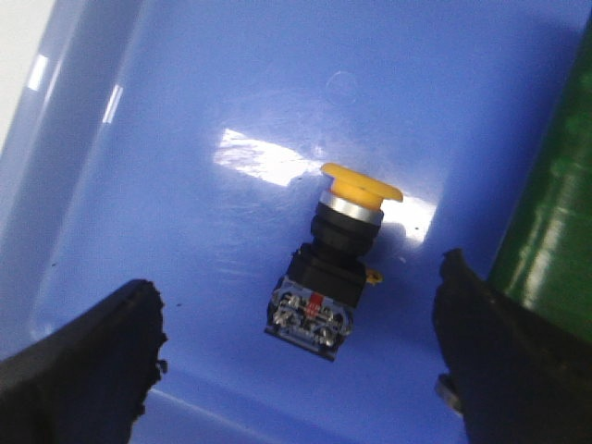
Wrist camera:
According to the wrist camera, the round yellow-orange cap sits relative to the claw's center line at 13 mm up.
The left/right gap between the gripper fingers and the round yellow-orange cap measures 25 mm right.
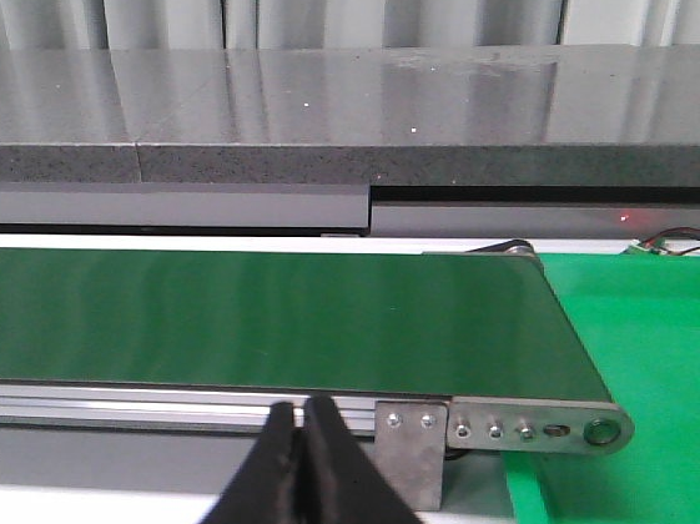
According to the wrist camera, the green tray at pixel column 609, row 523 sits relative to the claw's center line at 139 mm down.
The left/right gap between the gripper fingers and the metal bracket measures 49 mm right.
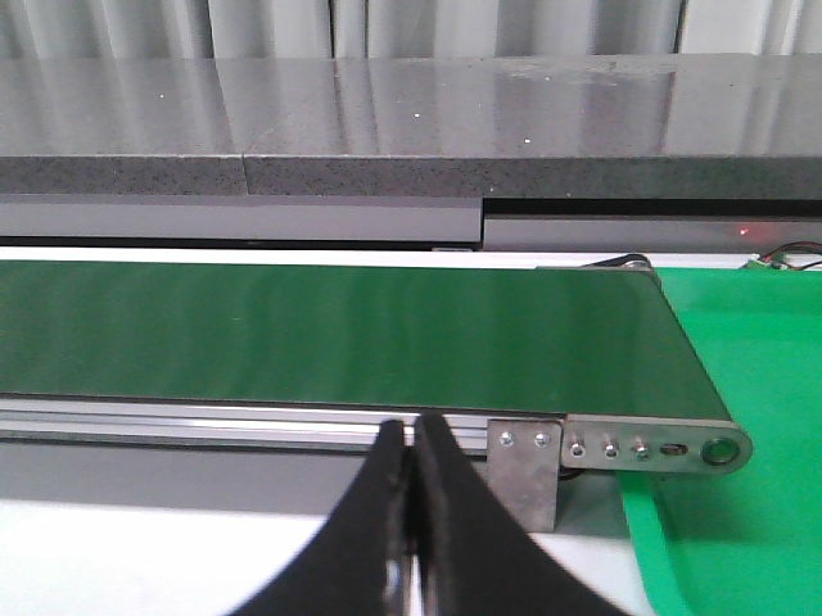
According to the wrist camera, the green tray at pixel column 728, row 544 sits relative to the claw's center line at 139 mm down.
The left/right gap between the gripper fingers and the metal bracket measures 49 mm right.
